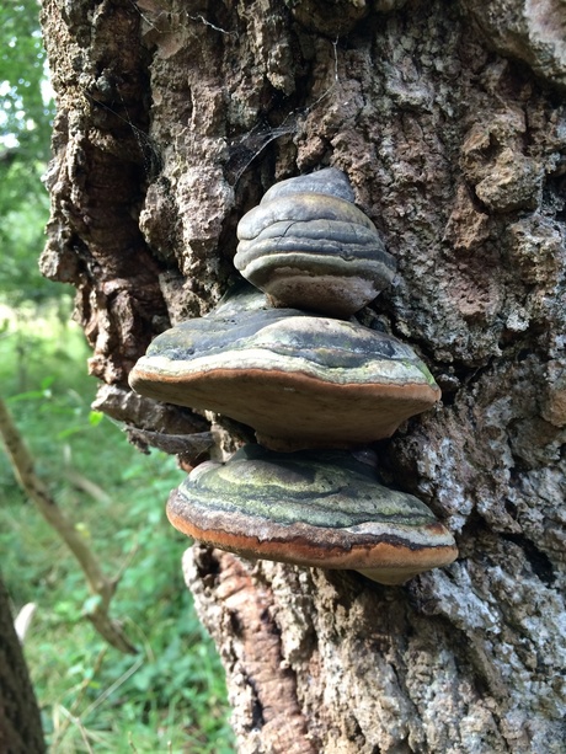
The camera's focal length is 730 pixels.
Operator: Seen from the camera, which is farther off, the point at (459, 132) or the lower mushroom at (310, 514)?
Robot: The point at (459, 132).
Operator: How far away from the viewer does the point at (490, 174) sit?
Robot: Around 40.6cm.
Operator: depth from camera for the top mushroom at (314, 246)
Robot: Around 36.3cm.
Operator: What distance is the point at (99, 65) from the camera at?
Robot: Around 46.3cm.
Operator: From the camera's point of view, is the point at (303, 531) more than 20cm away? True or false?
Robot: True.
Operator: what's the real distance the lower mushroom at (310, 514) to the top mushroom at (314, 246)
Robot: Around 13.2cm.
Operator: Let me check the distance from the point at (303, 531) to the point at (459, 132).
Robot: Around 24.5cm.
